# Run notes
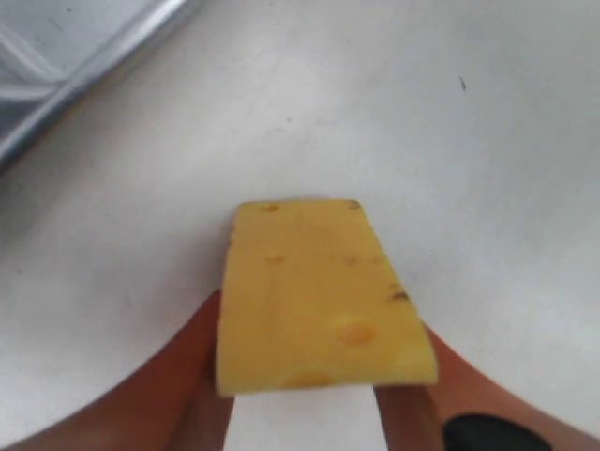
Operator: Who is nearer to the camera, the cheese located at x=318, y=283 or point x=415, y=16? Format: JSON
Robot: {"answer": "cheese located at x=318, y=283"}
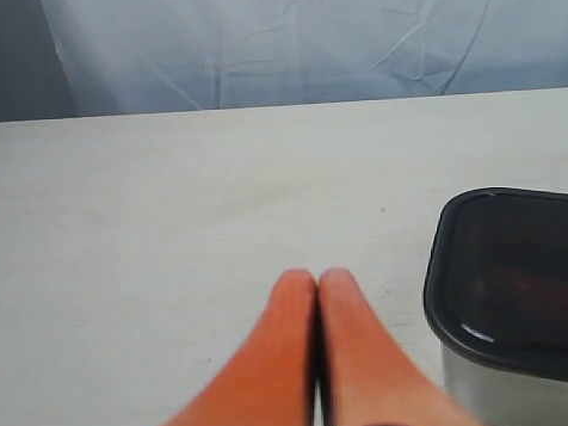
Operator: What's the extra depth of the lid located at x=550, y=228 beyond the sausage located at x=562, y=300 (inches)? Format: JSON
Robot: {"answer_in": 1.8}
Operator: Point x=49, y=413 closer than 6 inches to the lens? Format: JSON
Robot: {"answer": false}
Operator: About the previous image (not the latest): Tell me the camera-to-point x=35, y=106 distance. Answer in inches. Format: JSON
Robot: {"answer_in": 4.4}
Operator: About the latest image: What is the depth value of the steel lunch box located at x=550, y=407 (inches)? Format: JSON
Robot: {"answer_in": 11.6}
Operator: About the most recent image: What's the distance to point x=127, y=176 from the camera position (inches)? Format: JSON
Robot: {"answer_in": 22.6}
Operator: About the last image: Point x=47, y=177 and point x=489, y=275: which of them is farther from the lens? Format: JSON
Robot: {"answer": "point x=47, y=177"}
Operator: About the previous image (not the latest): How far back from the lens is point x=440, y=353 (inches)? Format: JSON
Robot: {"answer_in": 3.4}
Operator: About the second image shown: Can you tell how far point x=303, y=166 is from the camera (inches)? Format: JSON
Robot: {"answer_in": 22.2}
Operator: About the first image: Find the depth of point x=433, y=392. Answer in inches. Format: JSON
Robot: {"answer_in": 2.9}
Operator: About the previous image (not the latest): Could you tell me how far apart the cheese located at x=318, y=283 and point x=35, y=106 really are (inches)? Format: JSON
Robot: {"answer_in": 3.2}
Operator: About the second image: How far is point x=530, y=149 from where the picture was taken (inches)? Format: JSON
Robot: {"answer_in": 21.9}
